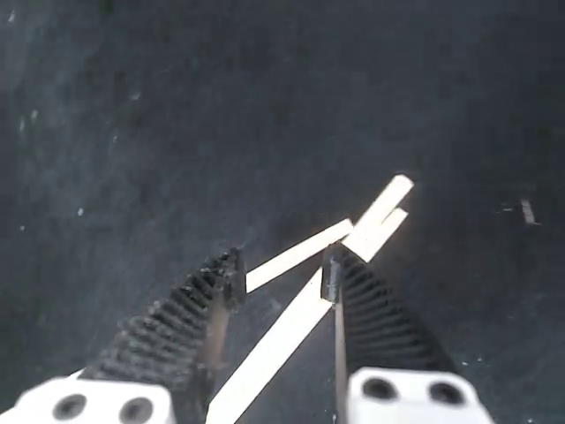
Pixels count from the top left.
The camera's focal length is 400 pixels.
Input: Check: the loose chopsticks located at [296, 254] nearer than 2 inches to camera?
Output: no
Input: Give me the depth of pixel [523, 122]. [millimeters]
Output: around 120 millimeters
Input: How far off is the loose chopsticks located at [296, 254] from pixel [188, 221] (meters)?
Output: around 0.037 meters
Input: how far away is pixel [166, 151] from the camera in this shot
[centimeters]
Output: around 12.3 centimeters
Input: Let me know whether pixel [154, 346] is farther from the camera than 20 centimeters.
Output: no
